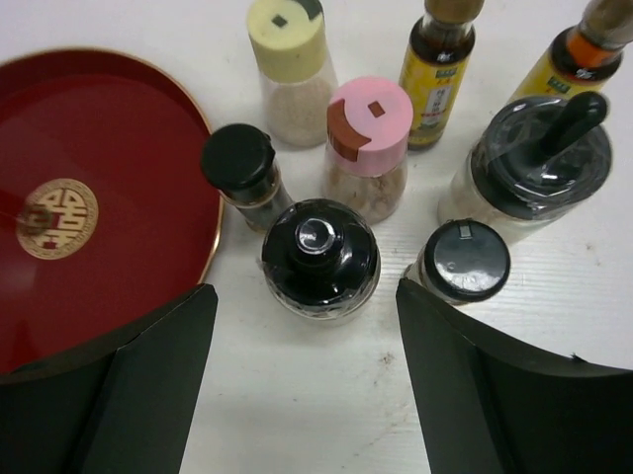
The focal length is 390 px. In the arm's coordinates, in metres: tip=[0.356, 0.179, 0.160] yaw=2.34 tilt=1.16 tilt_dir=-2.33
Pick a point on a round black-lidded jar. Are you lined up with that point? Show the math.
Round black-lidded jar: at (319, 259)
Where the gripper would land if lowered straight down: (315, 303)
Gap right in the image ~ 0.005 m
Gap up in the image ~ 0.014 m
Image right, in the arm's axes = (cos(yaw), sin(yaw)) = (cos(2.34), sin(2.34)) = (-0.696, 0.718)
Image up, in the arm's axes = (-sin(yaw), cos(yaw)) = (-0.718, -0.696)
Move = gap right * image right + gap up * image up = 0.005 * (-0.696, 0.718) + 0.014 * (-0.718, -0.696) = (-0.014, -0.006) m
Goal = tip + move = (0.356, 0.179) + (-0.014, -0.006) = (0.342, 0.173) m
Distance to move = sqrt((-0.014)**2 + (-0.006)**2) = 0.015 m
Lined up (within 0.02 m)? 0.015 < 0.02, so yes
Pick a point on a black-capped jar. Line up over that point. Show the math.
Black-capped jar: at (462, 263)
Where the gripper would land if lowered straight down: (315, 303)
Gap right in the image ~ 0.070 m
Gap up in the image ~ 0.018 m
Image right, in the arm's axes = (cos(yaw), sin(yaw)) = (cos(2.34), sin(2.34)) = (-0.696, 0.718)
Image up, in the arm's axes = (-sin(yaw), cos(yaw)) = (-0.718, -0.696)
Move = gap right * image right + gap up * image up = 0.070 * (-0.696, 0.718) + 0.018 * (-0.718, -0.696) = (-0.062, 0.038) m
Goal = tip + move = (0.356, 0.179) + (-0.062, 0.038) = (0.294, 0.217) m
Distance to move = sqrt((-0.062)**2 + 0.038**2) = 0.073 m
Already lined up (within 0.02 m)? 0.073 >= 0.02, so no
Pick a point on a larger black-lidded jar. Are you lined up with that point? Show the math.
Larger black-lidded jar: at (536, 159)
Where the gripper would land if lowered straight down: (315, 303)
Gap right in the image ~ 0.110 m
Gap up in the image ~ 0.068 m
Image right, in the arm's axes = (cos(yaw), sin(yaw)) = (cos(2.34), sin(2.34)) = (-0.696, 0.718)
Image up, in the arm's axes = (-sin(yaw), cos(yaw)) = (-0.718, -0.696)
Move = gap right * image right + gap up * image up = 0.110 * (-0.696, 0.718) + 0.068 * (-0.718, -0.696) = (-0.125, 0.032) m
Goal = tip + move = (0.356, 0.179) + (-0.125, 0.032) = (0.231, 0.211) m
Distance to move = sqrt((-0.125)**2 + 0.032**2) = 0.129 m
Lined up (within 0.02 m)? 0.129 >= 0.02, so no
